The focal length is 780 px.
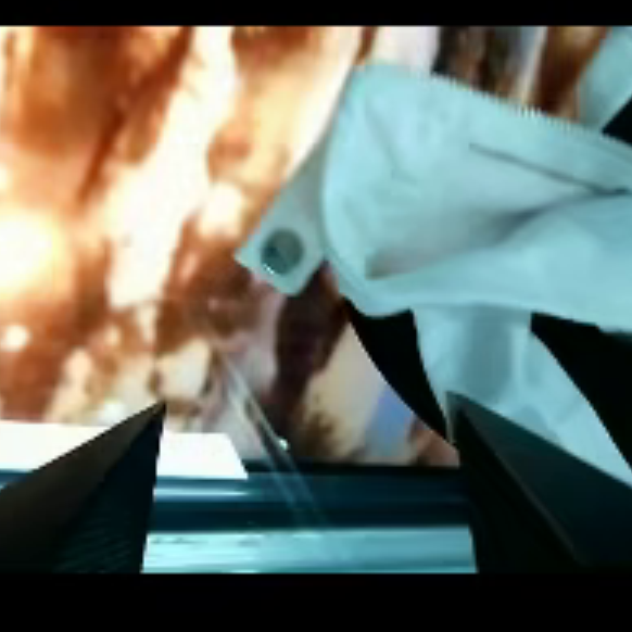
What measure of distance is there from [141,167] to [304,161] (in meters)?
0.05

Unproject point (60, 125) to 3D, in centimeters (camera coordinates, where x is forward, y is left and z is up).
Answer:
(22.1, 7.3, 5.5)

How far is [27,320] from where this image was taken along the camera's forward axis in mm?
240

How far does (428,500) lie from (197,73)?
7.90 inches

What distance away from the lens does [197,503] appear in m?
0.29

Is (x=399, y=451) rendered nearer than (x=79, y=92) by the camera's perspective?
No

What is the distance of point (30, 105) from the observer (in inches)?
8.51

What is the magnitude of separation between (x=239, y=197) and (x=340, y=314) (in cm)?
6.0

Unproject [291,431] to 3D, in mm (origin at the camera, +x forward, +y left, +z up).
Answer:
(295, 9, -44)

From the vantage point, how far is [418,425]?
32.0 cm

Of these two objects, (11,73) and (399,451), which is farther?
(399,451)

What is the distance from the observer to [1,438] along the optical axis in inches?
9.88

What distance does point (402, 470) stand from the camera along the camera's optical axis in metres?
0.32

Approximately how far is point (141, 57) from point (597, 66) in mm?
162

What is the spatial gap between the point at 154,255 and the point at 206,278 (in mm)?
19

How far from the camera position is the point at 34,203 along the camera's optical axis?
0.23 meters

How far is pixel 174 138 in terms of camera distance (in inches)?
9.25

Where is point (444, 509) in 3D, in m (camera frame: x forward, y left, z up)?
(0.340, -0.055, -0.084)

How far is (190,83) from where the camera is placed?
231mm

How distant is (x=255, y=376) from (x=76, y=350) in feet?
0.21
